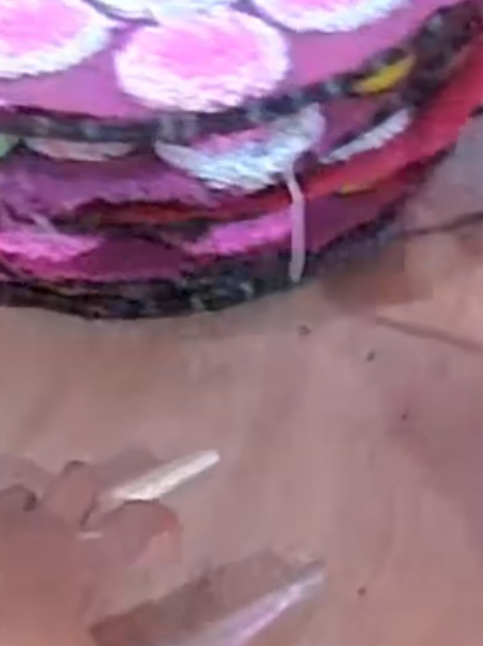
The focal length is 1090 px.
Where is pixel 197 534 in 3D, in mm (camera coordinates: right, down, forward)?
(-21, 103, 527)

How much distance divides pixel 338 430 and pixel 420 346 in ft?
0.236

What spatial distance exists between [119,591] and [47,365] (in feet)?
0.496

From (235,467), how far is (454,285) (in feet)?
0.570

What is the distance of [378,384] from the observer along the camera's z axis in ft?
1.938

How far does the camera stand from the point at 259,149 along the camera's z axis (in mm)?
528

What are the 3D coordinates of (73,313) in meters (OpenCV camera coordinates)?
(-0.092, -0.005, 0.604)

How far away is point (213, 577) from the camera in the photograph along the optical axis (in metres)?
0.512

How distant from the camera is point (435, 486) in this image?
0.548 m

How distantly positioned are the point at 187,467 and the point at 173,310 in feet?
0.420

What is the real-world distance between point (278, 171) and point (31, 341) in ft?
0.587

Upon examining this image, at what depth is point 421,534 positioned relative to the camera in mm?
531

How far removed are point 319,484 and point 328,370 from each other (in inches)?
2.84

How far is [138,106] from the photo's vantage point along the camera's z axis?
513 mm

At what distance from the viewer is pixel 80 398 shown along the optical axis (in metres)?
0.589

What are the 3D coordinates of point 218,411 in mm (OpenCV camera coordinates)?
(-12, 48, 580)

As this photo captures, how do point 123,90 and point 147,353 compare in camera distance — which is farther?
point 147,353

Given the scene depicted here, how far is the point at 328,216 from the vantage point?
2.024 feet

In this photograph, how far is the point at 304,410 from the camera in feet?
1.906
